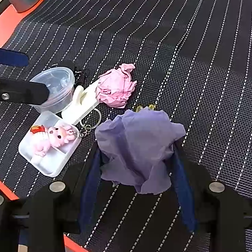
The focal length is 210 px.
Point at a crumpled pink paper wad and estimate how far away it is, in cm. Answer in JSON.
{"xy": [117, 86], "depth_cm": 18.9}
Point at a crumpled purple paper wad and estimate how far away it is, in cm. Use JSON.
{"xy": [137, 144], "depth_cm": 10.8}
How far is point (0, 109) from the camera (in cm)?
24.5
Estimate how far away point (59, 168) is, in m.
0.182
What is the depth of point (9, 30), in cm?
34.4
